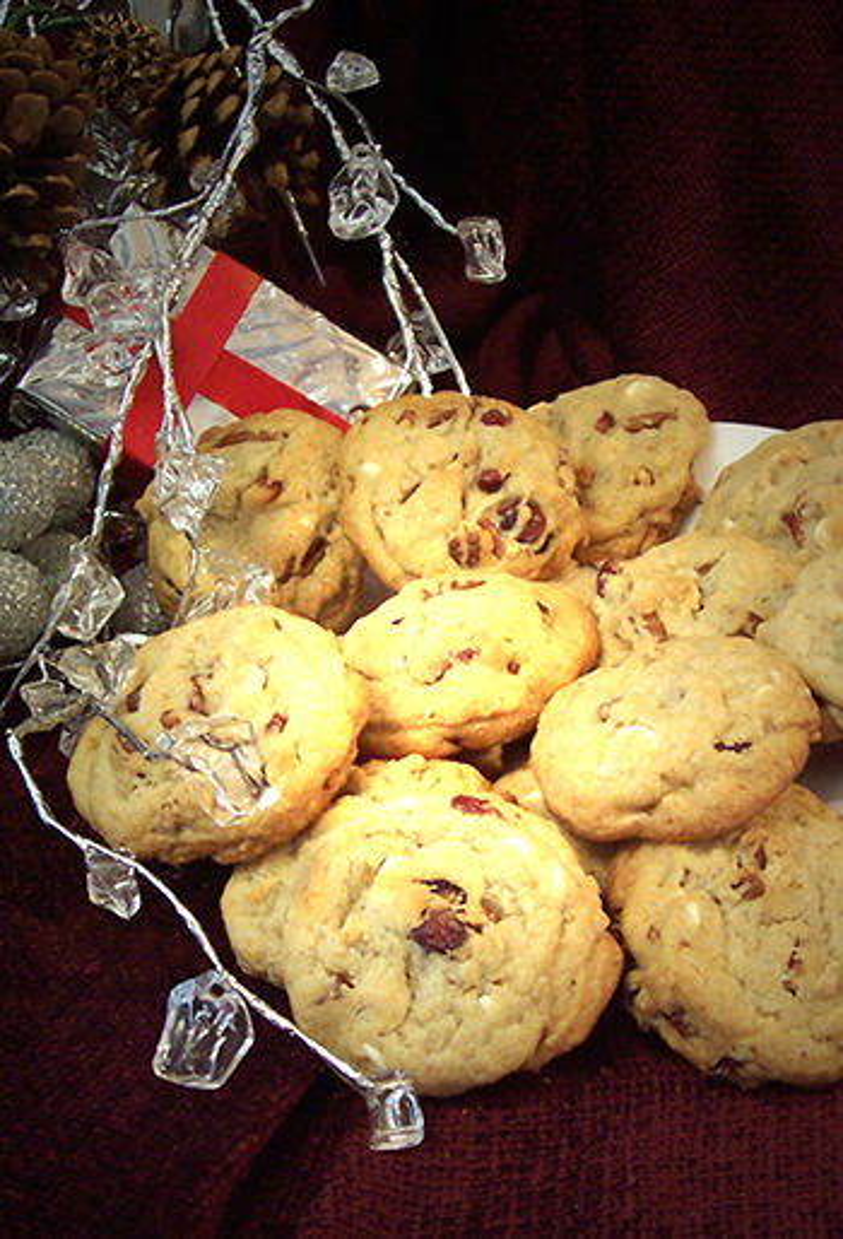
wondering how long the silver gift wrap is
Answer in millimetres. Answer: 94 millimeters.
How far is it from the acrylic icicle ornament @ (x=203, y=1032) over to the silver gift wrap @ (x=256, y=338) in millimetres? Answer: 191 millimeters.
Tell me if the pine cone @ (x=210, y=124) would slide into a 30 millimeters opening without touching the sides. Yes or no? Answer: No.
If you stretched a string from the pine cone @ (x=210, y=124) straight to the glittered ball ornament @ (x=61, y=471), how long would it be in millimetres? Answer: 89 millimeters.
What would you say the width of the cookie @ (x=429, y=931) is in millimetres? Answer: 76 millimeters.
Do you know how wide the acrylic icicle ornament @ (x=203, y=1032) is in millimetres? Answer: 17 millimeters.
